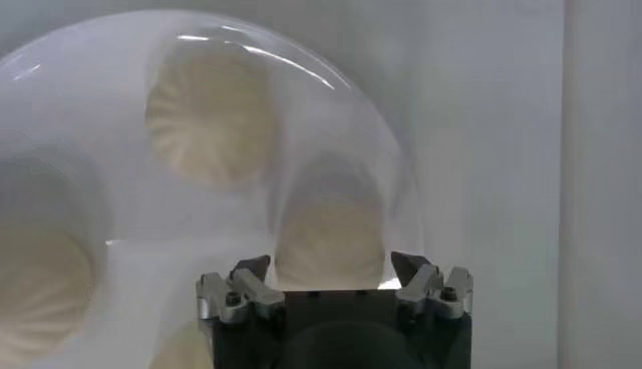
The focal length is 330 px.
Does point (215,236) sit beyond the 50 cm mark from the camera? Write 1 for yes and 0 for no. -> 0
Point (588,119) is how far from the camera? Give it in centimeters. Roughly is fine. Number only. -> 31
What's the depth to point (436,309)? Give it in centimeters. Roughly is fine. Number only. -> 15
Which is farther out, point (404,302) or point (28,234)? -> point (28,234)
